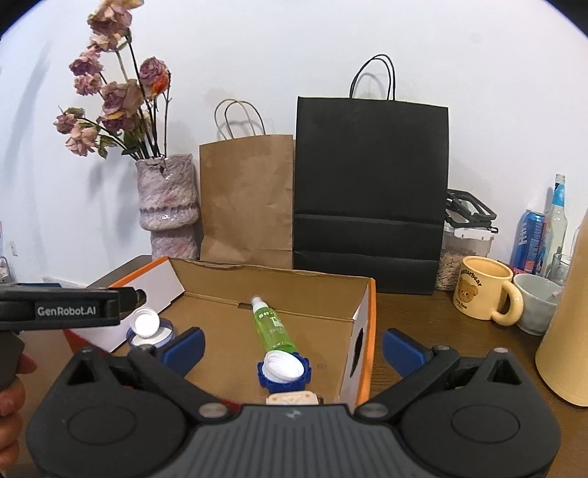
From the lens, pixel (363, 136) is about 15.2 inches away.
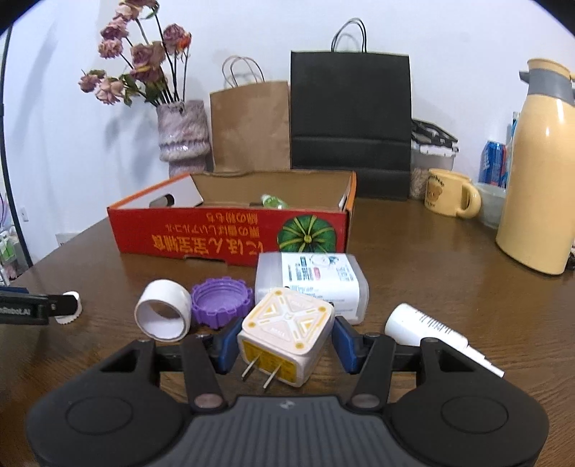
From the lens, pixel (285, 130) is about 21.9 inches away.
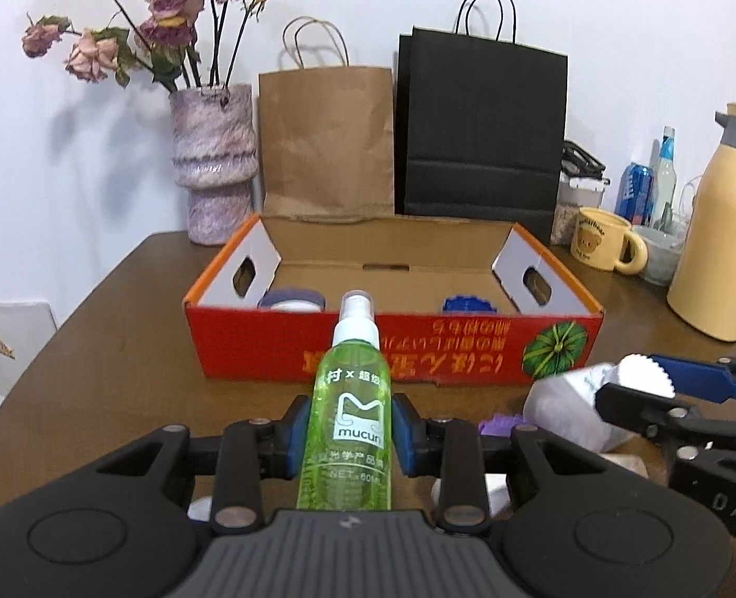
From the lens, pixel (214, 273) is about 12.5 inches away.
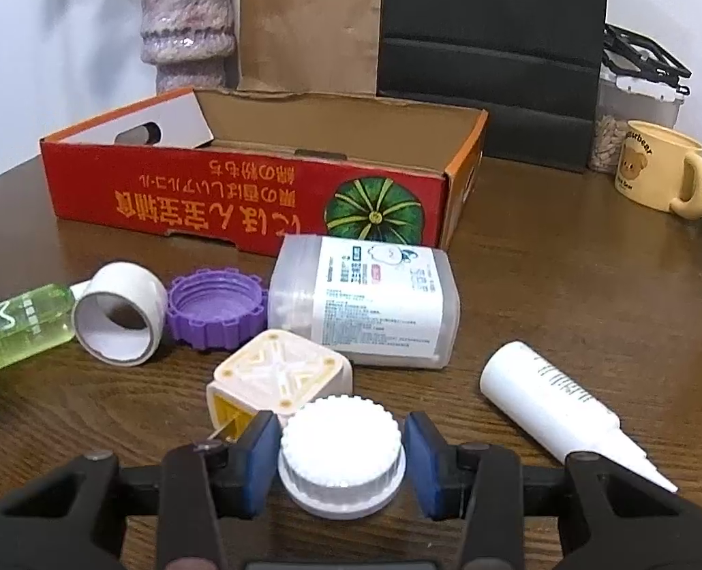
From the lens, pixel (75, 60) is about 30.0 inches away.
